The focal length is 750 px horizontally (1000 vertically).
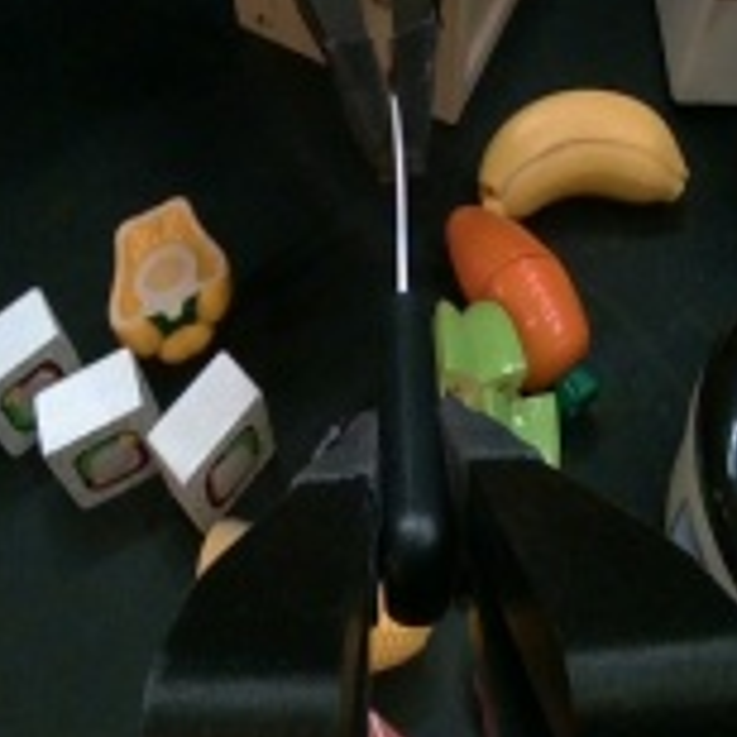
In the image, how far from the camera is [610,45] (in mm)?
382

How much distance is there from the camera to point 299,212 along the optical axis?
345mm

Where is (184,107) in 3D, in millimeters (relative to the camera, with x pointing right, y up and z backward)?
(-93, 99, -380)

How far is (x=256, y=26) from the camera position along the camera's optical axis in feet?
1.313

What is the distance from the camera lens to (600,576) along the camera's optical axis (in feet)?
0.276

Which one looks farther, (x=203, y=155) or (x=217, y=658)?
(x=203, y=155)

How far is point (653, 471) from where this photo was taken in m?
0.278

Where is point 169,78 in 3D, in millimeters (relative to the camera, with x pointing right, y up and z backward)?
(-104, 113, -391)

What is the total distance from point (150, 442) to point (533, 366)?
0.446ft

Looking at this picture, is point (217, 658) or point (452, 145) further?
point (452, 145)

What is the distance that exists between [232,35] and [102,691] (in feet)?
0.863

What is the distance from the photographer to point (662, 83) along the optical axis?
368mm

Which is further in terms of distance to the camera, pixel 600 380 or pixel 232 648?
pixel 600 380

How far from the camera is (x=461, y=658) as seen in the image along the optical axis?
0.254 metres

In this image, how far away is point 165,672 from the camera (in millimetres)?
75

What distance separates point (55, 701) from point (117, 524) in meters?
0.050

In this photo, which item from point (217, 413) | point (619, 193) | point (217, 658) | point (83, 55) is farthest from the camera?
point (83, 55)

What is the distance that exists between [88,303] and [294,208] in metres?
0.096

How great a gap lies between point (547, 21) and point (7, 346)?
288mm

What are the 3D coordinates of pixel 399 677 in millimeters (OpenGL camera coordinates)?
(10, -78, -253)

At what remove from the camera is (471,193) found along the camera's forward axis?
0.343 m

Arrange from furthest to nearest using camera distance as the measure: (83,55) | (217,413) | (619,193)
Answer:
(83,55) > (619,193) > (217,413)

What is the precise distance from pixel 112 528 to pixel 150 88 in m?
0.188
